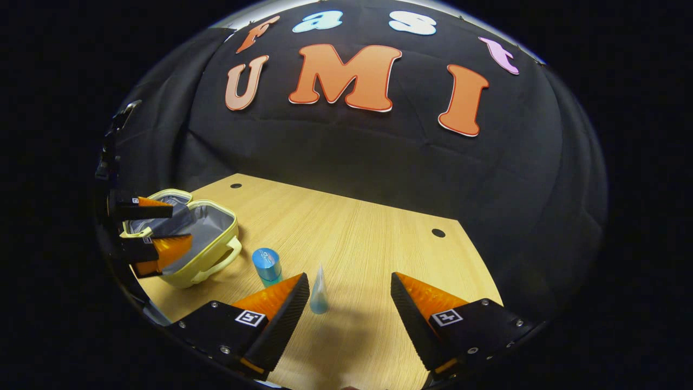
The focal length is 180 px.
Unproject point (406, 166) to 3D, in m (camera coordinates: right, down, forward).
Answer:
(0.192, -0.135, 0.573)

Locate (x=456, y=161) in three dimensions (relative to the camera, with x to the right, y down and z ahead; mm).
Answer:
(369, -154, 516)

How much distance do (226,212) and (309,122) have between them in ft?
1.424

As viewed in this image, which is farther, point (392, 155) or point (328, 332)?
point (392, 155)

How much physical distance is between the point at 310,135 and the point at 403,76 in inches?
15.99

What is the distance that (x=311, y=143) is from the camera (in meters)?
0.600

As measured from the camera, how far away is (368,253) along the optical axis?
426 mm

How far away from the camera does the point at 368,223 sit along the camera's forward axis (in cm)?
55.5

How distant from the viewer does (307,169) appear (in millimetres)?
664

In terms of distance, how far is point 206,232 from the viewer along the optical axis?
35.4cm

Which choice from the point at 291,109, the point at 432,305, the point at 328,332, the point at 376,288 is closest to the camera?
the point at 432,305

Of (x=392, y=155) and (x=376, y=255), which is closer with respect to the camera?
(x=376, y=255)

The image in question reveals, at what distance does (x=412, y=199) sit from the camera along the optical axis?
636 millimetres

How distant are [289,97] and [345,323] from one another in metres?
0.758

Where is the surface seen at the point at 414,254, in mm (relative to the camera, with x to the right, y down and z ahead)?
(174, 167, 435)

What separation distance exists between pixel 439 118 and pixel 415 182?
10.76 inches

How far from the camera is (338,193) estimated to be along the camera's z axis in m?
0.694

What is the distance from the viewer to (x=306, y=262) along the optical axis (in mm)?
366

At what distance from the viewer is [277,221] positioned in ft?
1.605

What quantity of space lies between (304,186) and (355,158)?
256mm

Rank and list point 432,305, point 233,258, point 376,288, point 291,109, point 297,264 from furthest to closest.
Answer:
point 291,109, point 297,264, point 376,288, point 233,258, point 432,305

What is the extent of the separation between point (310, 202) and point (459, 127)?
604 millimetres

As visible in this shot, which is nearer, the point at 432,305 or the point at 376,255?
the point at 432,305
